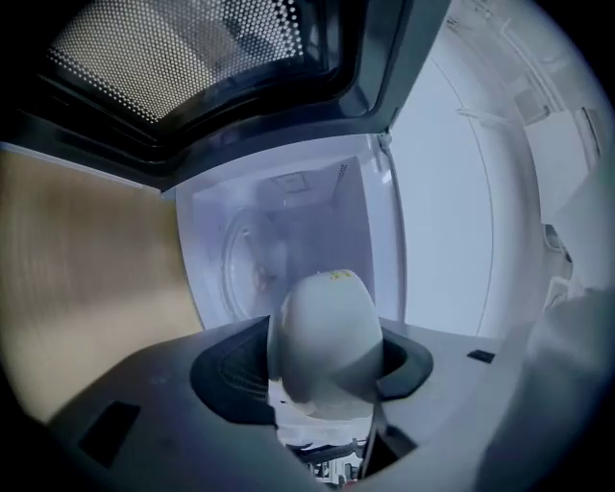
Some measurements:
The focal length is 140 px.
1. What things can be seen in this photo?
Open microwave, round turntable, gripper fingers, pale rounded object, wood-coloured surface
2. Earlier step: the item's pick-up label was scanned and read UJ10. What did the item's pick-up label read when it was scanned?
The pick-up label read UJ10.
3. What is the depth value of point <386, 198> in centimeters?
10.8cm
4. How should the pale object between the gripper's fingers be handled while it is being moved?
Grip it firmly but gently.
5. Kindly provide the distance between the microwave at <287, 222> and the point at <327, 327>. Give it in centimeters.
32.9cm
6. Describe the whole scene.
A gripper with dark finger pads holds a smooth, pale, rounded object in front of an open microwave. The microwave's pale interior has a round plate, and its dark door with a perforated metal screen is swung open. A wood-coloured surface is on one side and a white surface is on the other.
